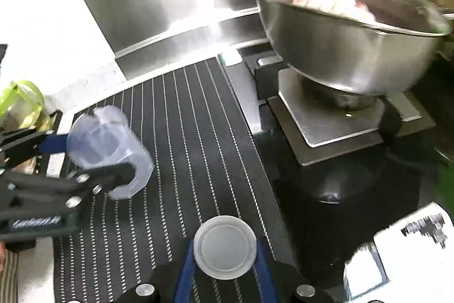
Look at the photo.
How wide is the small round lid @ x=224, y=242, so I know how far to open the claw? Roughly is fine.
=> 3cm.
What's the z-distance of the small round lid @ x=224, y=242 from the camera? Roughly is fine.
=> 12cm.
